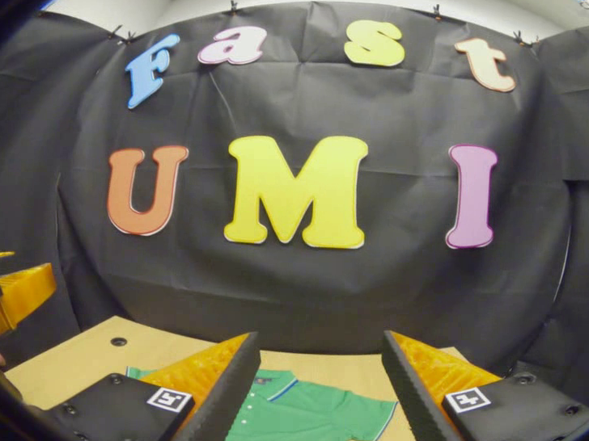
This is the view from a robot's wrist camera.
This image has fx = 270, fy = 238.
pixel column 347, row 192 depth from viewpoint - 0.606 m
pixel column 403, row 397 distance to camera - 0.082 m
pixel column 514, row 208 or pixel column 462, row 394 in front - pixel column 462, row 394
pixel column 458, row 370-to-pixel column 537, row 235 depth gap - 0.438 m
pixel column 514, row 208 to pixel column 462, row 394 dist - 0.732 m
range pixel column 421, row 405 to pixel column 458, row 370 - 0.029 m
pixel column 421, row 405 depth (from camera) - 0.062 m
